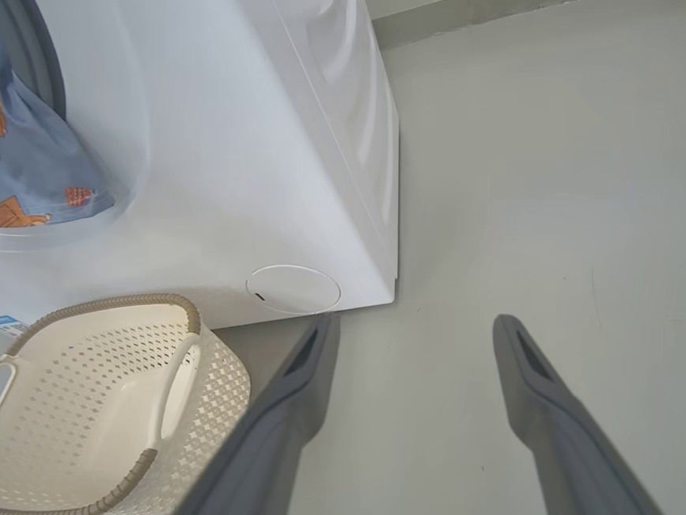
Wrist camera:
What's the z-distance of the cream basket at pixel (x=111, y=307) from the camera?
About 0.499 m.
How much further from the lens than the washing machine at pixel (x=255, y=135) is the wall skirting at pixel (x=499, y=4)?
About 0.497 m.
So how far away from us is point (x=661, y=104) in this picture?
About 0.516 m.
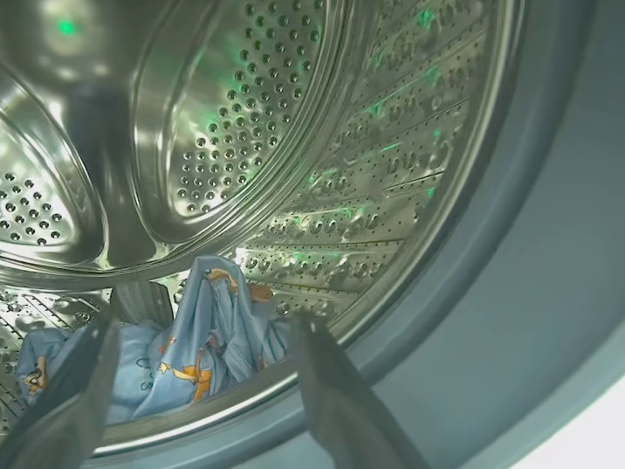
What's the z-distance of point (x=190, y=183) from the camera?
About 0.452 m.
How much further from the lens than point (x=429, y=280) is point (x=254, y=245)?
About 0.252 m.
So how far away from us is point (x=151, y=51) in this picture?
About 0.354 m.
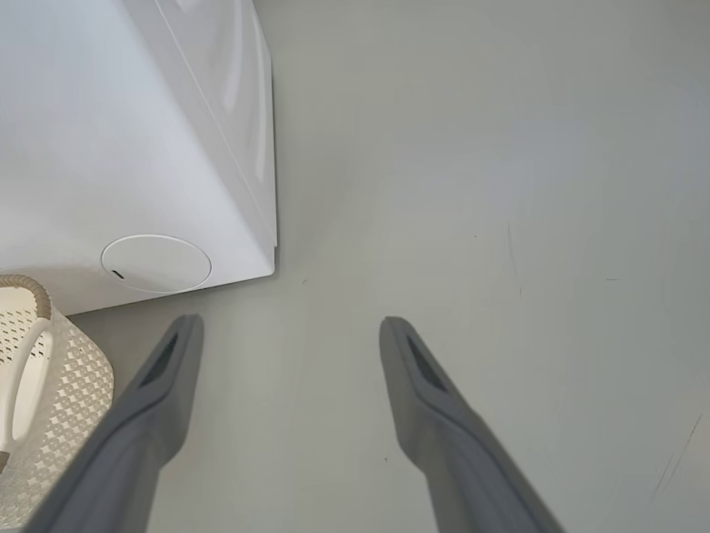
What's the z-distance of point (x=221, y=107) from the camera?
About 0.368 m.
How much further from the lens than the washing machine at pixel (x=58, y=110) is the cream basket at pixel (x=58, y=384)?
About 0.082 m.
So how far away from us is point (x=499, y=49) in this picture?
About 0.610 m.
